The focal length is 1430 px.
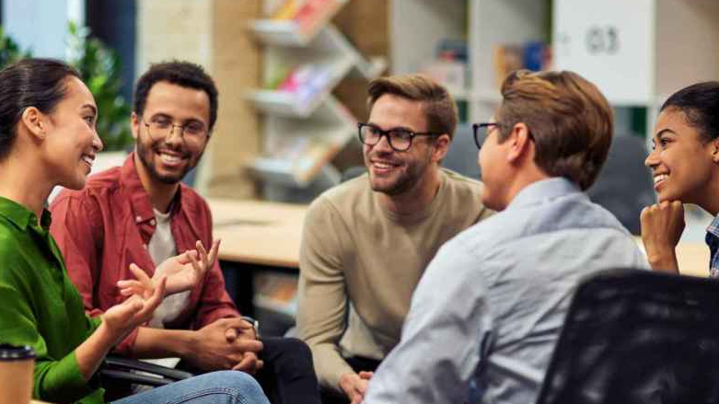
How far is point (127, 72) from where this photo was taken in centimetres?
699

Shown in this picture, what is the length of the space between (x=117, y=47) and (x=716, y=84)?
4657mm

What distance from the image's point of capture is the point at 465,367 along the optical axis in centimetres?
196

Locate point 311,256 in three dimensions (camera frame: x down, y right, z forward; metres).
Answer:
(0.12, -0.11, 3.27)

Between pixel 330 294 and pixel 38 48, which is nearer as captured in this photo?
pixel 330 294

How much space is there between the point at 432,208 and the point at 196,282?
2.34 feet

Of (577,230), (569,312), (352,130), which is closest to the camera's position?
(569,312)

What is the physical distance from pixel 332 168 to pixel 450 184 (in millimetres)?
3534

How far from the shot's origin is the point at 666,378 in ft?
6.01

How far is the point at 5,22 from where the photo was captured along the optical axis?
22.1 ft

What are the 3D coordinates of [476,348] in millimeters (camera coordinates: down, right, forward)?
(200, 160, 1954)

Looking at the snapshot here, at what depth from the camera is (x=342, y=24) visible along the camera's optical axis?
22.8 feet

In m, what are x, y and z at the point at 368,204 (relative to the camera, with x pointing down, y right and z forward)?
(0.01, 0.02, 3.33)

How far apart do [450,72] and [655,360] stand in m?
4.93

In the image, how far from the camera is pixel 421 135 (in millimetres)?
3271

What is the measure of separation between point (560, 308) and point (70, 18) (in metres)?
5.38

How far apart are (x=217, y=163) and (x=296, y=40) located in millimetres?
709

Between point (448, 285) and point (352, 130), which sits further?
point (352, 130)

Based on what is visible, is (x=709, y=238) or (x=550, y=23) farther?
(x=550, y=23)

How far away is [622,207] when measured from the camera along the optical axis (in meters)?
4.82

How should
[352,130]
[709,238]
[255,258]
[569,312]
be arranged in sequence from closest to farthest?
1. [569,312]
2. [709,238]
3. [255,258]
4. [352,130]

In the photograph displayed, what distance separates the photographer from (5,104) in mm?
2613

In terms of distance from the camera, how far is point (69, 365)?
2403 mm
